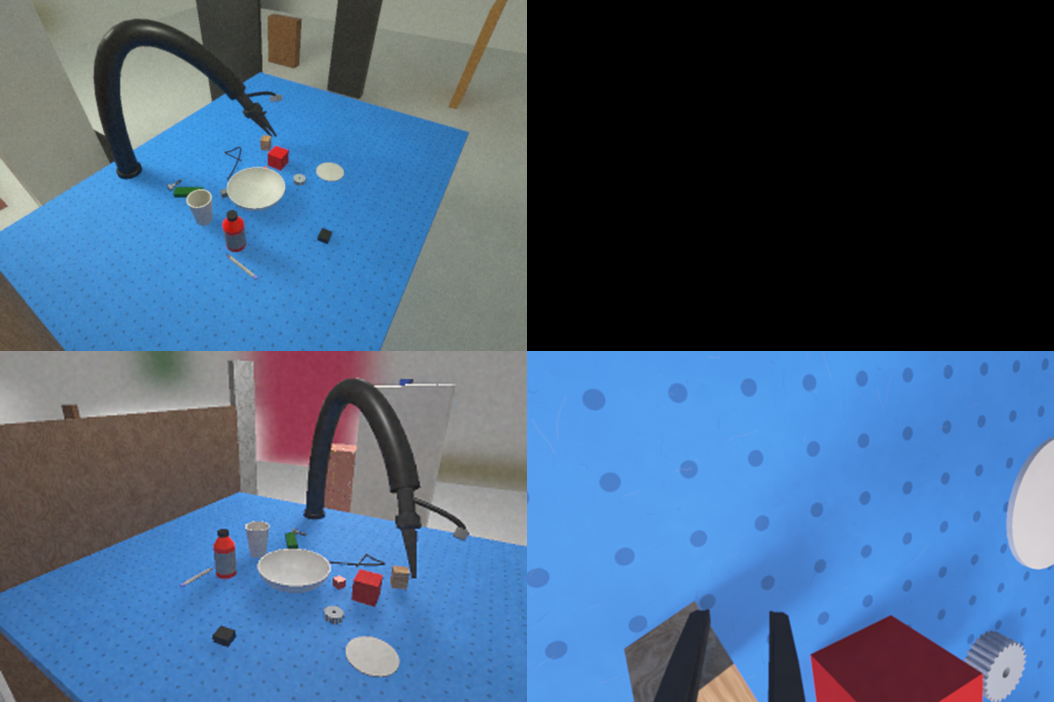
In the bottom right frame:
Along the gripper's forward direction, how far do the fingertips have left to the gear? No need to be exact. Spell it out.
Seventy millimetres
What's the approach distance from the fingertips to the coaster? No need to be exact. Spell it out.
One hundred forty-four millimetres
Align with the coaster: left or right?
Right
Need the left-right offset of the gear wrt the fingertips. No need to be exact. Spell it out.
Right by one hundred sixty-five millimetres
